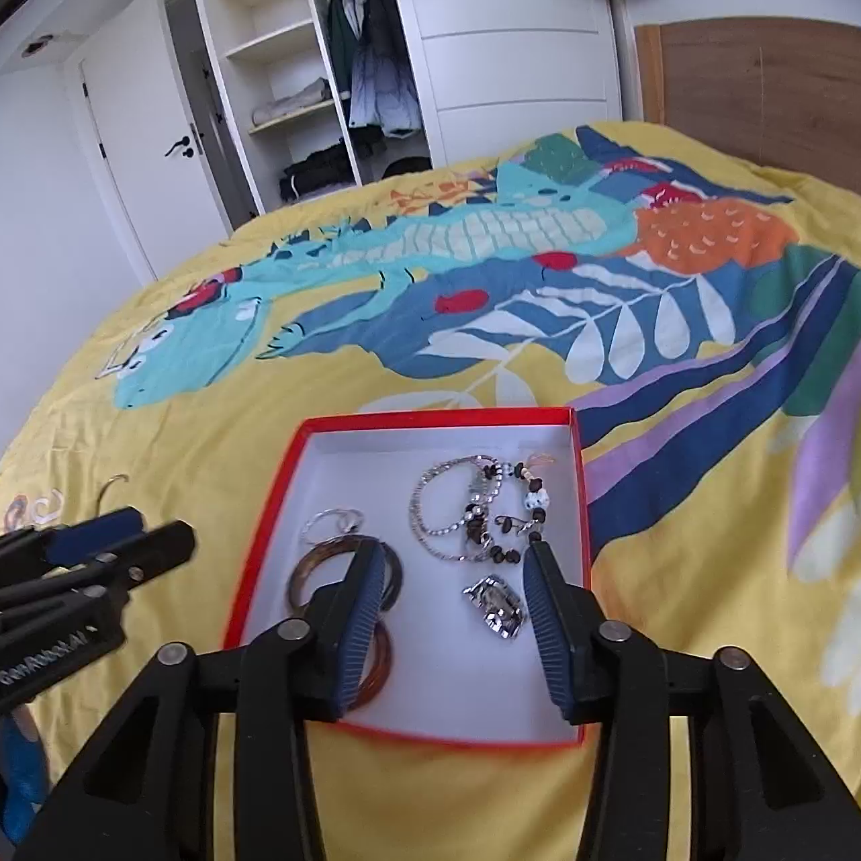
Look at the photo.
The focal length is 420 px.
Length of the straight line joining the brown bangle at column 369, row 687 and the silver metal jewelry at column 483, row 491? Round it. 6 inches
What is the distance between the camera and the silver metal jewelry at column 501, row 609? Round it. 9 inches
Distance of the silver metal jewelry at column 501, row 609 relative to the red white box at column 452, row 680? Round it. 2 inches
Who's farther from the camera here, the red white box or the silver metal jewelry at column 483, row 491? The silver metal jewelry
